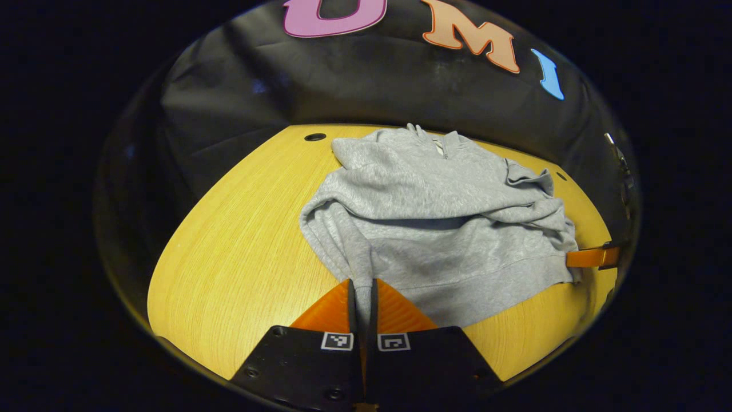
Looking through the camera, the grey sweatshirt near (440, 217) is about 17 cm away.
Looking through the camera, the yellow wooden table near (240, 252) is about 16 cm away.
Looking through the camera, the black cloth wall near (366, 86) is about 37 cm away.
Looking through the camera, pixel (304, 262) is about 16 cm away.
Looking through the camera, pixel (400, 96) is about 40 cm away.
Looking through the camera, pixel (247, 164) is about 30 cm away.
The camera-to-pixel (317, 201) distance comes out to 20 cm.
